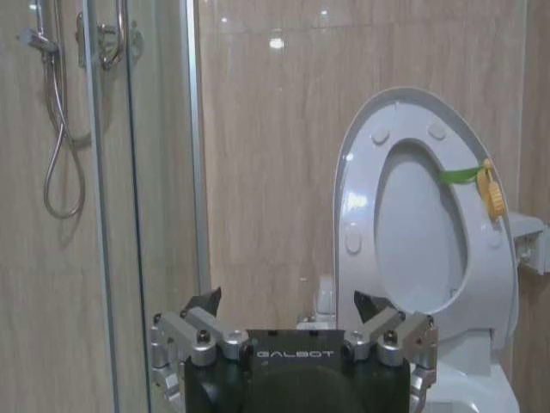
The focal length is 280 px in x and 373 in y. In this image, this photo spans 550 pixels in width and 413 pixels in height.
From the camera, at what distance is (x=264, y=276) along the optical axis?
1.00 meters

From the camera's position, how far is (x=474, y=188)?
0.61 metres

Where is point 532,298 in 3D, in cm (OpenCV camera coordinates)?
(81.2, 20.7, 87.0)

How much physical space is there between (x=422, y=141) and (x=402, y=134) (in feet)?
0.15

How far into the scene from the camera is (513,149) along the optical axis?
90.5 centimetres

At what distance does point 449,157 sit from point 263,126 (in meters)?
0.56

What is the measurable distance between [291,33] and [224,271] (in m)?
0.66

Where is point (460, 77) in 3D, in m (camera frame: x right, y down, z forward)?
(0.601, -0.328, 0.898)

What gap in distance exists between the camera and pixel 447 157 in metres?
0.63

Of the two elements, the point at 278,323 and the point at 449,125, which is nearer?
the point at 449,125

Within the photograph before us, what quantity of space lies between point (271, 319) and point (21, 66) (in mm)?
1065

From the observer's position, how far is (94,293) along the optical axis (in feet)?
3.21

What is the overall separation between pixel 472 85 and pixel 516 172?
10.34 inches

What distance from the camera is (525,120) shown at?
87.7 cm

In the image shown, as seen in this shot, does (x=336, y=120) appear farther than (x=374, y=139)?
Yes

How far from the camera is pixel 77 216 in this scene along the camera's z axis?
0.98 meters

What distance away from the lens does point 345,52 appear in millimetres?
911

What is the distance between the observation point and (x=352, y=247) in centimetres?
61.0

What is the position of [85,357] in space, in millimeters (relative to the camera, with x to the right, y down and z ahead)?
(-668, 384, 975)

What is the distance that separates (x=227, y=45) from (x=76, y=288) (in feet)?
2.71
